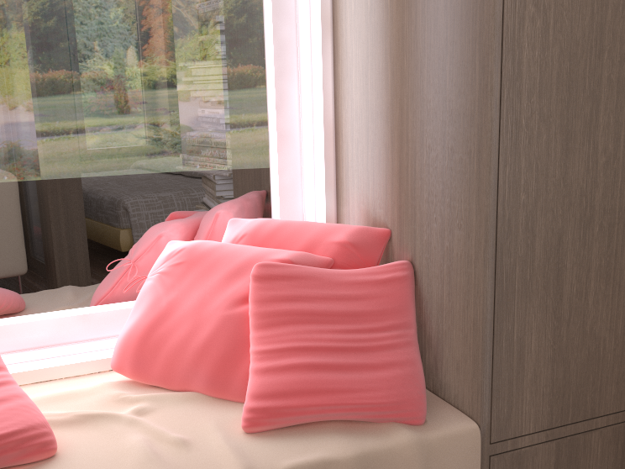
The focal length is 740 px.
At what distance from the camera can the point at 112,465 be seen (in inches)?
48.6

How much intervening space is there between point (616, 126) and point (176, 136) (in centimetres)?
96

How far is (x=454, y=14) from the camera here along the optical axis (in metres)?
1.33

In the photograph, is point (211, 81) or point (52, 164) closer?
point (52, 164)

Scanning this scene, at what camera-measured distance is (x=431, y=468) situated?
1.32 meters

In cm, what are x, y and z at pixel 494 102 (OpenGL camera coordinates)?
(30, 22, -127)

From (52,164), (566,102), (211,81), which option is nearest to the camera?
(566,102)

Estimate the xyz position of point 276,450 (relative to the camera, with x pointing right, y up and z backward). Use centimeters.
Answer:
(-6, -37, -128)

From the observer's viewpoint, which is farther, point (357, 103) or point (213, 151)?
point (213, 151)

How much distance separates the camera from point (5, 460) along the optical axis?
120 centimetres

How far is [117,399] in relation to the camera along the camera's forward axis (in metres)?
1.48

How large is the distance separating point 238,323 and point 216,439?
256mm

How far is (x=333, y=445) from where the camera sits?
4.22 feet

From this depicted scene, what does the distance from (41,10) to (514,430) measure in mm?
1310

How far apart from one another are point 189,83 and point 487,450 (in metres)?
1.05

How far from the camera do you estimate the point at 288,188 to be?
1.90m

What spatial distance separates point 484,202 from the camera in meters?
1.30

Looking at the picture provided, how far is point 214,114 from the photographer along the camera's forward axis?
181 cm

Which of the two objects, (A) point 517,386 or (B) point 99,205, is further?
(B) point 99,205

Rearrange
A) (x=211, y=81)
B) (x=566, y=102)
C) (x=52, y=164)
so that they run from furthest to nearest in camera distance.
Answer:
(x=211, y=81) → (x=52, y=164) → (x=566, y=102)

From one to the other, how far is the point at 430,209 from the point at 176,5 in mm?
775

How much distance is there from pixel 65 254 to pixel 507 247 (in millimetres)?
1001

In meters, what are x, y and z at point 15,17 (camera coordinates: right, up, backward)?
(-0.64, 0.46, -1.60)
